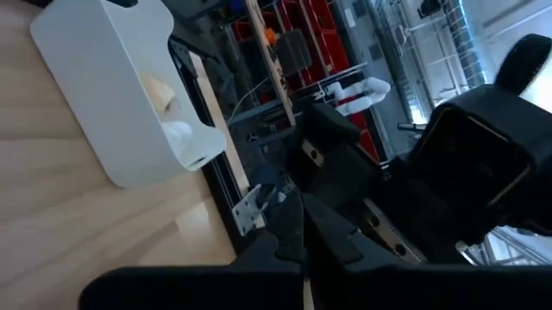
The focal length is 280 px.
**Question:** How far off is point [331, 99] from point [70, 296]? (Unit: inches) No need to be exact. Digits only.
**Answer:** 93

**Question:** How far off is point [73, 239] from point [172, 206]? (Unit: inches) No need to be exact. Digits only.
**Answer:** 5

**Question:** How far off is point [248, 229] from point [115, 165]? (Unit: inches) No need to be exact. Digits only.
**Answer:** 11

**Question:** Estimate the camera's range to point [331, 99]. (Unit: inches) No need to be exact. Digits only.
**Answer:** 95

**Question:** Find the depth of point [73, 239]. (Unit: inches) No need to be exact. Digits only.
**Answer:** 9

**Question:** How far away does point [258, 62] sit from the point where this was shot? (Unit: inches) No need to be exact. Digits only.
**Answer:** 128

